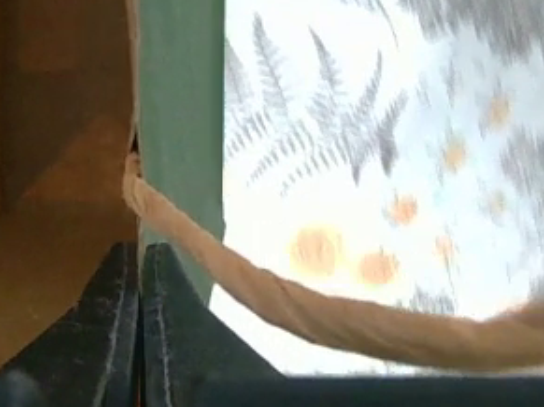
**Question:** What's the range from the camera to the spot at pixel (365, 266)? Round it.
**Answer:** Approx. 49 cm.

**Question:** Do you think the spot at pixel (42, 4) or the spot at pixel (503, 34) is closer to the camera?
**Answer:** The spot at pixel (42, 4).

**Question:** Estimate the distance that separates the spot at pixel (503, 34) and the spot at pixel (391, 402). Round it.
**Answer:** Approx. 46 cm.

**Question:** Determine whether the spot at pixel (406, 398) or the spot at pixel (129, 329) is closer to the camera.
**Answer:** The spot at pixel (406, 398).

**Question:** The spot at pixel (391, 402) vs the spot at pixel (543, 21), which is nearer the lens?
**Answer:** The spot at pixel (391, 402).

